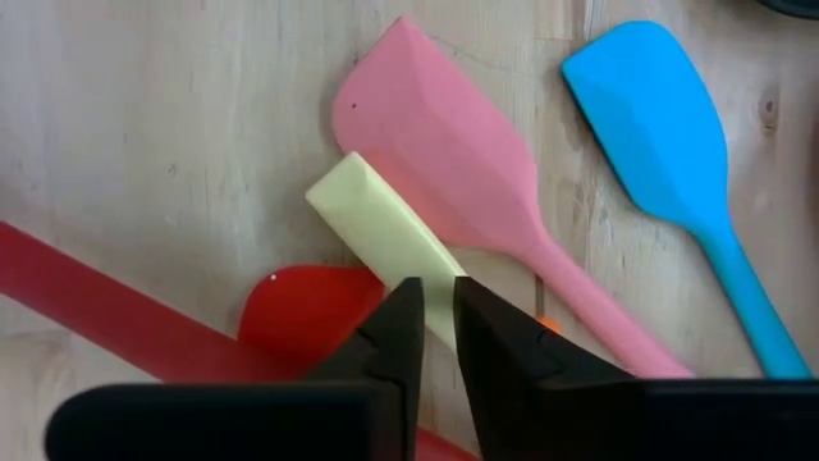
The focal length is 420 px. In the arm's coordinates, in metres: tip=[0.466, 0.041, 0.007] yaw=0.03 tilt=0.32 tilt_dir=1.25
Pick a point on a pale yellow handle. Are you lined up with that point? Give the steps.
Pale yellow handle: pixel (383, 219)
Going straight down, the gripper lands at: (437, 288)
Gap right in the image ~ -0.017 m
Gap up in the image ~ 0.021 m
Image right, in the arm's axes = (cos(yaw), sin(yaw)) = (cos(0.03), sin(0.03)) = (1.000, 0.030)
Image up, in the arm's axes = (-sin(yaw), cos(yaw)) = (-0.030, 1.000)
Move = gap right * image right + gap up * image up = -0.017 * (1.000, 0.030) + 0.021 * (-0.030, 1.000) = (-0.018, 0.020) m
Target = tip + move = (0.466, 0.041) + (-0.018, 0.020) = (0.448, 0.061) m
Length of the move = sqrt((-0.018)**2 + 0.020**2) = 0.027 m
Lined up (within 0.02 m)? 0.027 >= 0.02, so no
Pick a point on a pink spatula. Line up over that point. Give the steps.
Pink spatula: pixel (447, 167)
Going straight down, the gripper lands at: (437, 288)
Gap right in the image ~ 0.000 m
Gap up in the image ~ 0.034 m
Image right, in the arm's axes = (cos(yaw), sin(yaw)) = (cos(0.03), sin(0.03)) = (1.000, 0.030)
Image up, in the arm's axes = (-sin(yaw), cos(yaw)) = (-0.030, 1.000)
Move = gap right * image right + gap up * image up = 0.000 * (1.000, 0.030) + 0.034 * (-0.030, 1.000) = (-0.001, 0.034) m
Target = tip + move = (0.466, 0.041) + (-0.001, 0.034) = (0.465, 0.075) m
Length of the move = sqrt((-0.001)**2 + 0.034**2) = 0.034 m
Already lined up (within 0.02 m)? 0.034 >= 0.02, so no
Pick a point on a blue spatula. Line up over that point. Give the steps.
Blue spatula: pixel (659, 141)
Going straight down, the gripper lands at: (437, 288)
Gap right in the image ~ 0.066 m
Gap up in the image ~ 0.043 m
Image right, in the arm's axes = (cos(yaw), sin(yaw)) = (cos(0.03), sin(0.03)) = (1.000, 0.030)
Image up, in the arm's axes = (-sin(yaw), cos(yaw)) = (-0.030, 1.000)
Move = gap right * image right + gap up * image up = 0.066 * (1.000, 0.030) + 0.043 * (-0.030, 1.000) = (0.065, 0.045) m
Target = tip + move = (0.466, 0.041) + (0.065, 0.045) = (0.531, 0.086) m
Length of the move = sqrt(0.065**2 + 0.045**2) = 0.079 m
Already lined up (within 0.02 m)? 0.079 >= 0.02, so no
